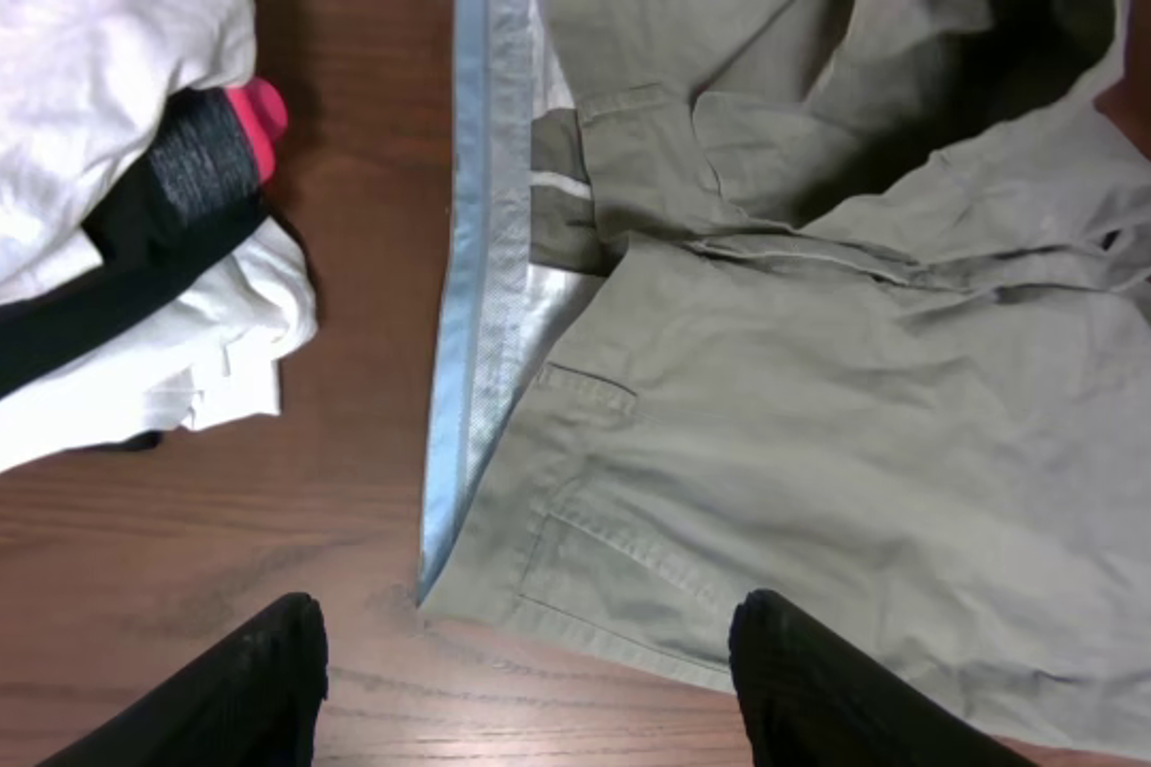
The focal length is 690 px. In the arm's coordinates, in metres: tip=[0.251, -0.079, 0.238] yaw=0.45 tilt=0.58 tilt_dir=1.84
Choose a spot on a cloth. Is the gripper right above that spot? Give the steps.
Cloth: at (860, 414)
Going straight down, the gripper lands at: (466, 509)
Gap right in the image ≈ 0.209 m
Gap up in the image ≈ 0.052 m
Image right, in the arm's axes = (cos(yaw), sin(yaw)) = (cos(0.45), sin(0.45)) = (0.900, 0.435)
Image up, in the arm's axes = (-sin(yaw), cos(yaw)) = (-0.435, 0.900)
Move = gap right × image right + gap up × image up = 0.209 × (0.900, 0.435) + 0.052 × (-0.435, 0.900) = (0.165, 0.138) m
Target = tip + move = (0.251, -0.079) + (0.165, 0.138) = (0.416, 0.059) m
Length of the move = √(0.165² + 0.138²) = 0.215 m
Lined up (within 0.02 m)? 0.215 ≥ 0.02, so no
